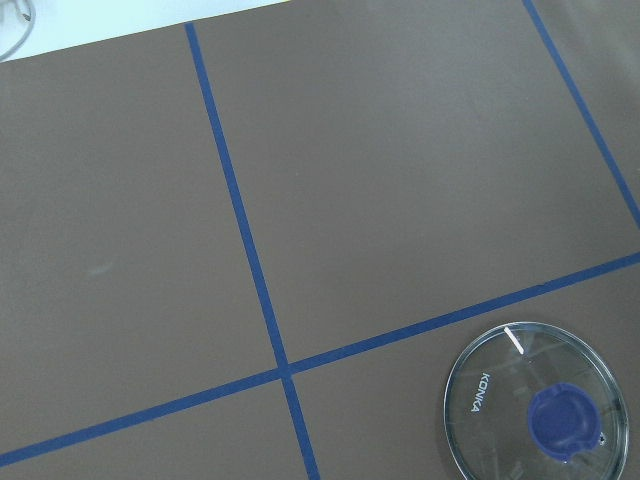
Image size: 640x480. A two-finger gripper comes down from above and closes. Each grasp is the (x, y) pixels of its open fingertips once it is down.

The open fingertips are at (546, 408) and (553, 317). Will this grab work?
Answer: No

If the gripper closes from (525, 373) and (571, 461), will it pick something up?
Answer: Yes

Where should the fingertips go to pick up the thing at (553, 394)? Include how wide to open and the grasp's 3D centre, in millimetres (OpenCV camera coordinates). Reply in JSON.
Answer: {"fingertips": [[543, 468], [547, 371]], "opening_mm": 81, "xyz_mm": [198, 156, 407]}

